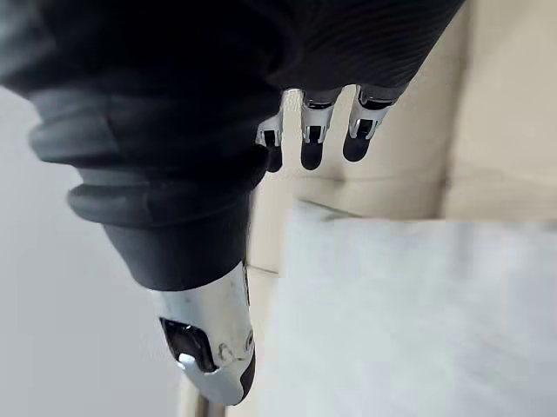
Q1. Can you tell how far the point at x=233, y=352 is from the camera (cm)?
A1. 7.9cm from the camera.

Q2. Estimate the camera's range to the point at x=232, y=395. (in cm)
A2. 8.7cm or so.

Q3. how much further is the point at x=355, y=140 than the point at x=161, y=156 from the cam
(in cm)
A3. Around 12.0cm, I think.

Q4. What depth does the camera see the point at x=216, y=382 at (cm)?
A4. Close to 8.3cm.

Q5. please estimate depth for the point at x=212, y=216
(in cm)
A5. 6.1cm, roughly.

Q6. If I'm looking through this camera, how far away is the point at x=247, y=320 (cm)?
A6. About 8.2cm.

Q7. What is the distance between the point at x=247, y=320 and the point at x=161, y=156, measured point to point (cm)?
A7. About 5.6cm.

